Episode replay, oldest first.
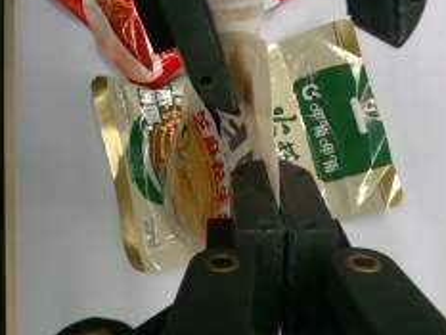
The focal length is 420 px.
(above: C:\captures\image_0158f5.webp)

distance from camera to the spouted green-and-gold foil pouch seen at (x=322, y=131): 279 mm
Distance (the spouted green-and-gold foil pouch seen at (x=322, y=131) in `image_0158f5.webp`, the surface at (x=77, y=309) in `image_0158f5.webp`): 189 mm
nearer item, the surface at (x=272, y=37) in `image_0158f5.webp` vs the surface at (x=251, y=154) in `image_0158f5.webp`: the surface at (x=251, y=154) in `image_0158f5.webp`
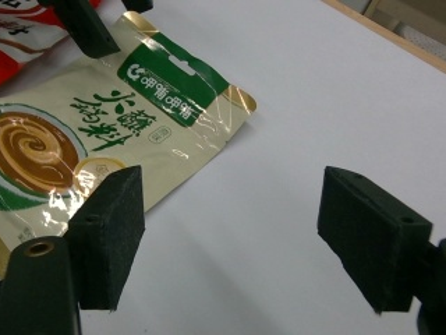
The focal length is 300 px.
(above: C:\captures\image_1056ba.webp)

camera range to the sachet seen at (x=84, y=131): 172 mm
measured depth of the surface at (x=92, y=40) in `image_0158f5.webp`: 275 mm
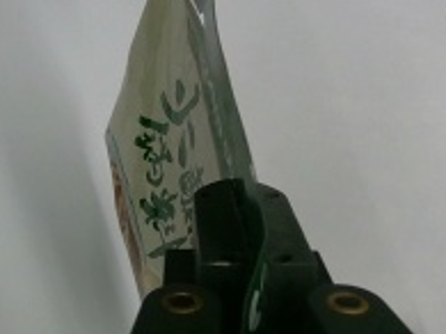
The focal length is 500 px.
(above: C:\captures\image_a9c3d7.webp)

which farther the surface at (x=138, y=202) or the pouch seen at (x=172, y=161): the surface at (x=138, y=202)
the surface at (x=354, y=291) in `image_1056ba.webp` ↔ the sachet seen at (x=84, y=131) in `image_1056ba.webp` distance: 174 mm
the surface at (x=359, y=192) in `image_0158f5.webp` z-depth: 269 mm
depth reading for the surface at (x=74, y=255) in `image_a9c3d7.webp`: 284 mm
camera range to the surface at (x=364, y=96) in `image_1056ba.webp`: 284 mm
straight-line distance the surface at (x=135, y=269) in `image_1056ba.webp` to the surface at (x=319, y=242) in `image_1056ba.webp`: 104 mm
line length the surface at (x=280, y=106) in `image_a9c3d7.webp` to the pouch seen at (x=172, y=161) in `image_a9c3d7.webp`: 207 mm
